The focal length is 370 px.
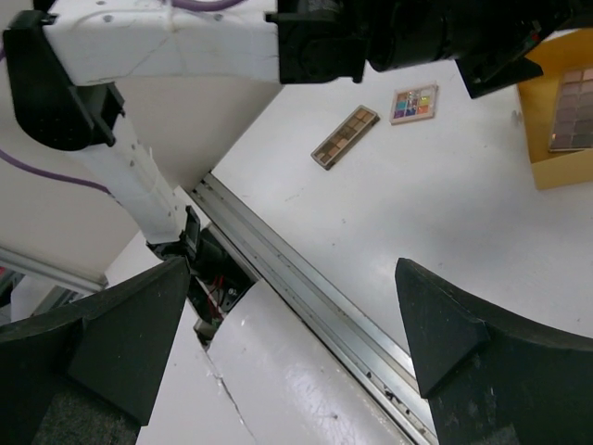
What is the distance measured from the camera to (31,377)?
65 millimetres

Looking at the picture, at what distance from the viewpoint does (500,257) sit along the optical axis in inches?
16.32

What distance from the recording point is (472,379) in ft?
0.270

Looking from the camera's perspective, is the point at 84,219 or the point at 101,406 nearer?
the point at 101,406

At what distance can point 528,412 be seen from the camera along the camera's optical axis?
0.207ft

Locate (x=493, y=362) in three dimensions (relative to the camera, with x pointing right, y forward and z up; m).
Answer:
(0.038, 0.073, -0.029)

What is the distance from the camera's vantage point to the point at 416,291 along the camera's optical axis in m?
0.122

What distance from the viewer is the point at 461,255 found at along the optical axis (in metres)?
0.439

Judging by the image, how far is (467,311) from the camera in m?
0.089

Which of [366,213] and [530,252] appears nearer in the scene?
[530,252]

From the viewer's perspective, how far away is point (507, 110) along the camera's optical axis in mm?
502

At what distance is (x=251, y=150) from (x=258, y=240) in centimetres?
23.7

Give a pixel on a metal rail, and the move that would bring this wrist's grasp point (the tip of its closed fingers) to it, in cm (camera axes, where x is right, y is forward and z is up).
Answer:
[306,286], offset (0.8, 39.4, -8.1)

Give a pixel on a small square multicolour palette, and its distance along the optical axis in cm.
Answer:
(414,103), 59.6 cm

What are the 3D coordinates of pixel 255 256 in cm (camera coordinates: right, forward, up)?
(-8.5, 63.0, -6.3)

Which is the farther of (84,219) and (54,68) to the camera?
(84,219)

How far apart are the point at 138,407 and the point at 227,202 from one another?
0.655 meters

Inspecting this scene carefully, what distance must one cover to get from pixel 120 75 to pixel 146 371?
0.903 ft

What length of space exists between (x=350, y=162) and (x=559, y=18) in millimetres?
356
